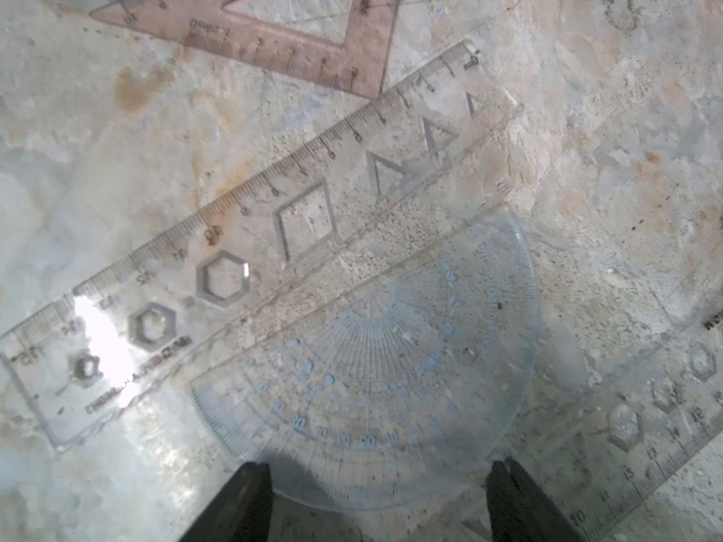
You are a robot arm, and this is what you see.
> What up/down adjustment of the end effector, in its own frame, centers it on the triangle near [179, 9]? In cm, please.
up by 10.0
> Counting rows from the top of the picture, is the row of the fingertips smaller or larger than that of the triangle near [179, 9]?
larger
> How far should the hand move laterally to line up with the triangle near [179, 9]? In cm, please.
left by 6.1
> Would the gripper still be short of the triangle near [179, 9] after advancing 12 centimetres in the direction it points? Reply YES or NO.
NO
